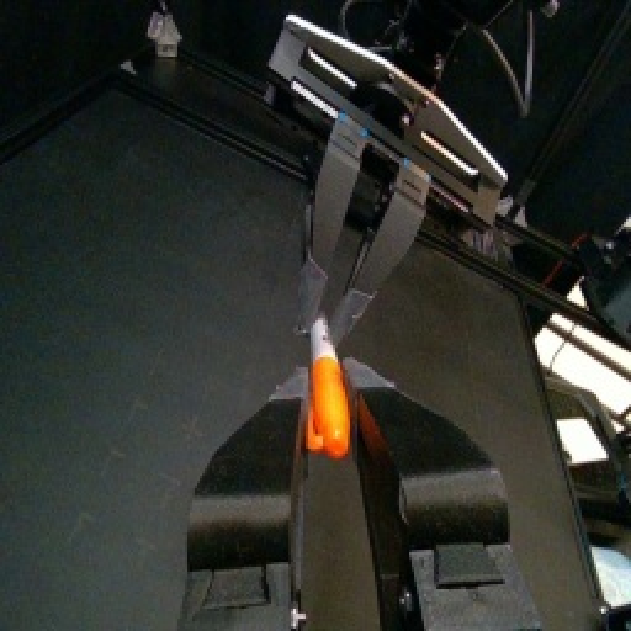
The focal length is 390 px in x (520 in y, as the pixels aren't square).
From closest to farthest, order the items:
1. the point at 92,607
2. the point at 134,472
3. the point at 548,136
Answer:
the point at 92,607 < the point at 134,472 < the point at 548,136

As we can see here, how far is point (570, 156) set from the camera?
754 millimetres

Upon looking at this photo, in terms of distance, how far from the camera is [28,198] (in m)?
0.445

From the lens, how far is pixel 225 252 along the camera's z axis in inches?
19.86

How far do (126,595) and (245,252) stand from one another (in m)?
0.327

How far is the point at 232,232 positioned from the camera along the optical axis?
53.0cm

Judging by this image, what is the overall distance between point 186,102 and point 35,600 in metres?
0.578

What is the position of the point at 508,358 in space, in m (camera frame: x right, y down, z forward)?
(0.294, 0.044, 0.583)

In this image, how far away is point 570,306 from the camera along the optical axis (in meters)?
0.715

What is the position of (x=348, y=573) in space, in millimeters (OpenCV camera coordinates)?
(29, 165, 335)

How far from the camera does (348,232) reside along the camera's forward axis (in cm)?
62.5

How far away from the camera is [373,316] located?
53.2 cm

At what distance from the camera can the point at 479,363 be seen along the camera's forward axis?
0.553 meters

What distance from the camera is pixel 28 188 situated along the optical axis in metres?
0.453

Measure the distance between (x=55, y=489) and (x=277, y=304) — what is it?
10.56 inches

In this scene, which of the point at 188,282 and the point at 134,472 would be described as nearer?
the point at 134,472

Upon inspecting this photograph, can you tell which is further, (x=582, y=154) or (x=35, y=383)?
(x=582, y=154)

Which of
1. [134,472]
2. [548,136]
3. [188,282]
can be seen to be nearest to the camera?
[134,472]

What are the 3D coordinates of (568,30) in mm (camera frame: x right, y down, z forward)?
(434, -372, 654)

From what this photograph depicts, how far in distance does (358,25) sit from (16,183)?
60.0 centimetres

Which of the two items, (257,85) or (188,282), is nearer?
(188,282)

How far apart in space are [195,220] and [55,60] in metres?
0.268

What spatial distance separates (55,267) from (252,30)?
565 mm
